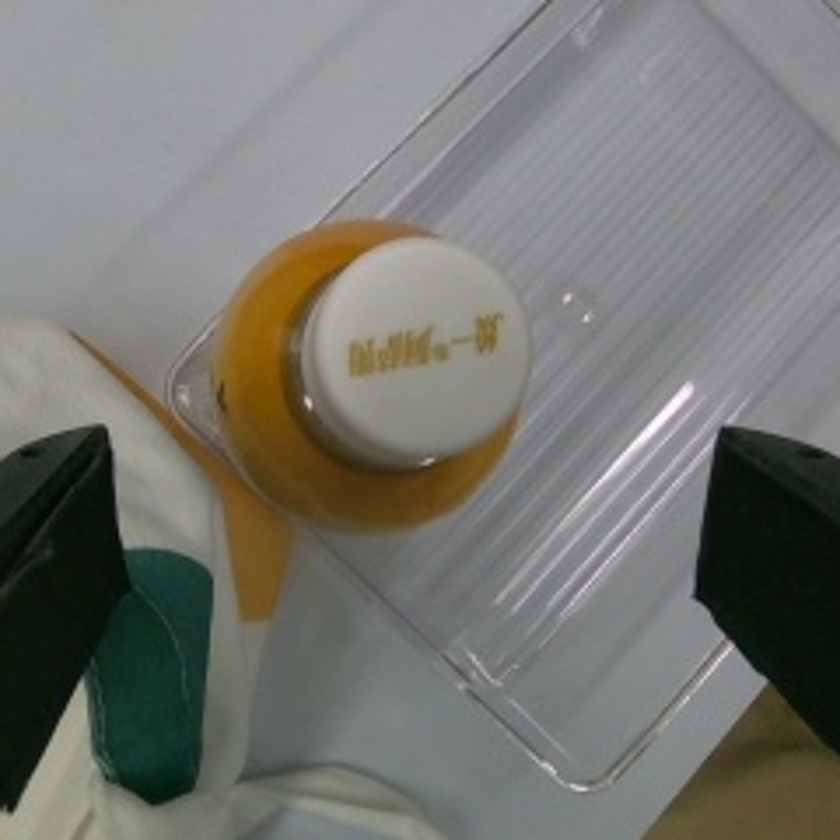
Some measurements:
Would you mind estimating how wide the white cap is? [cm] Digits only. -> 3
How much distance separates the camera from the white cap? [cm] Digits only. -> 10
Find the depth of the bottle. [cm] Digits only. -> 10
